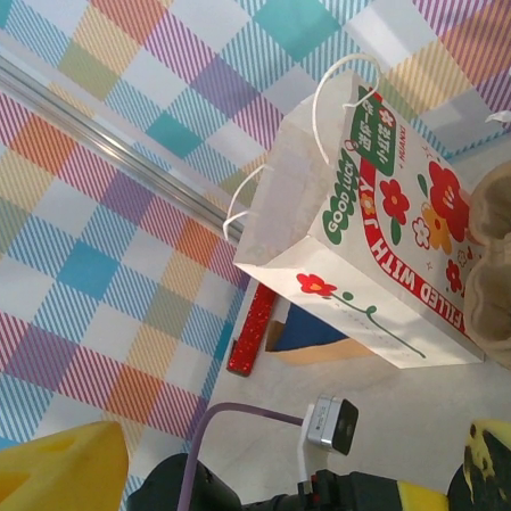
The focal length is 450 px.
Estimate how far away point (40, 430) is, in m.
0.720
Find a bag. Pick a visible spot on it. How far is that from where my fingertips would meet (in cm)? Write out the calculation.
Where the fingertips would meet: at (294, 443), depth ≈ 9.3 cm
Bag: at (356, 238), depth ≈ 37.5 cm
Ahead = object depth − fingertip depth = 37.5 − 9.3 = 28.2 cm
Right of the fingertips ≈ 5.7 cm
Down from the fingertips ≈ -6.5 cm
Total distance = √(ahead² + right² + down²) = √(28.2² + 5.7² + (-6.5)²) = 29.5 cm
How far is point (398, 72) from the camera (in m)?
0.619
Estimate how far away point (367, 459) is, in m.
0.528
